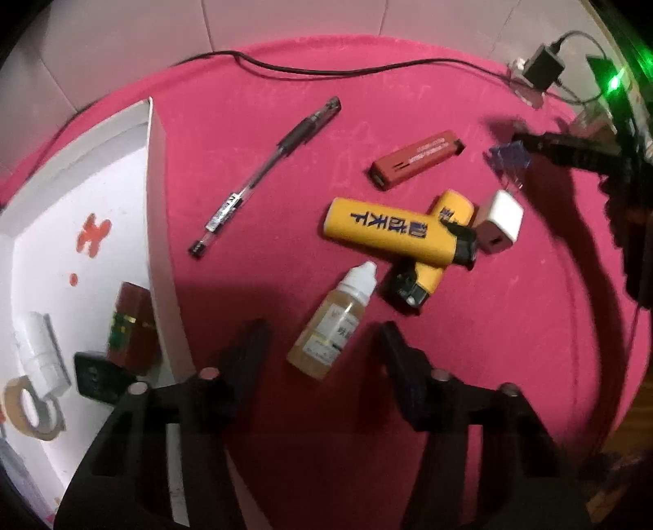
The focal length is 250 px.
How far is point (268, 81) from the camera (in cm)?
16.6
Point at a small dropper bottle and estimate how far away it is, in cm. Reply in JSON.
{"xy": [334, 326], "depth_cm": 10.8}
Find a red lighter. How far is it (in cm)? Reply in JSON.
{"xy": [416, 158], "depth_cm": 14.0}
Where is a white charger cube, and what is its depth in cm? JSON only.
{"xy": [498, 222], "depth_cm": 11.8}
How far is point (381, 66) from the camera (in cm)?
18.1
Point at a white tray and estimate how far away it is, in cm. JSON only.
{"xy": [157, 204], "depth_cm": 11.2}
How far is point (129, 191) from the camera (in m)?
0.134
